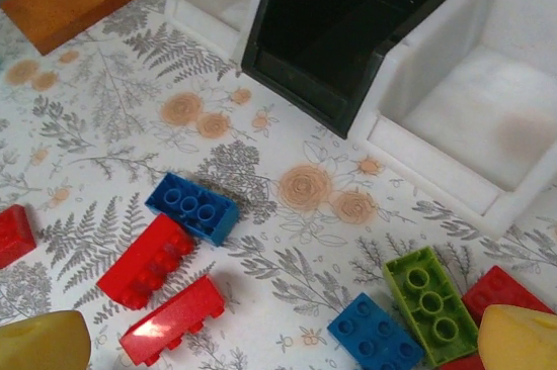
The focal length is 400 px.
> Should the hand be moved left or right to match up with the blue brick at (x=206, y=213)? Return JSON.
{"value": "left"}
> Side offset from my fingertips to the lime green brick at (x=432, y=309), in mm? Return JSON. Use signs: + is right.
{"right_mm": 92}
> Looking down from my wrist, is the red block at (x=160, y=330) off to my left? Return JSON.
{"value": true}
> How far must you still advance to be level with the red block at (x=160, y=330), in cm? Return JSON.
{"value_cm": 10.7}
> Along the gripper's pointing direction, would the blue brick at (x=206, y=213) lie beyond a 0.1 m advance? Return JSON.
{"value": true}
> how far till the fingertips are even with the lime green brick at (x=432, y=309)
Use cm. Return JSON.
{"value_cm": 11.1}
